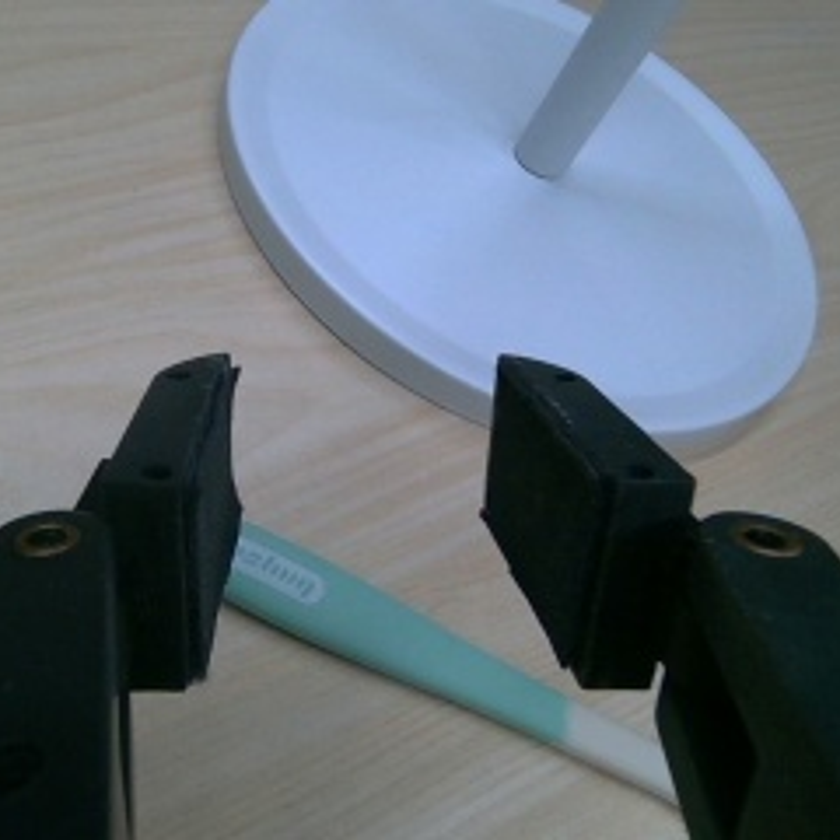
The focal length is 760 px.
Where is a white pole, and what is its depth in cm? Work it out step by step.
Location: (568, 96)
Opposite edges: (568, 60), (617, 94)
Span in pixels = sqrt((617 - 568)^2 + (94 - 60)^2) = 60 px
Actual span ≈ 1.8 cm
Depth = focal length * actual span / span in pixels = 760 * 1.8 / 60 = 22.8 cm
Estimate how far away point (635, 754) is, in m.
0.163
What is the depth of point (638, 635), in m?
0.085
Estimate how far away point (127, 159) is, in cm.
21.6
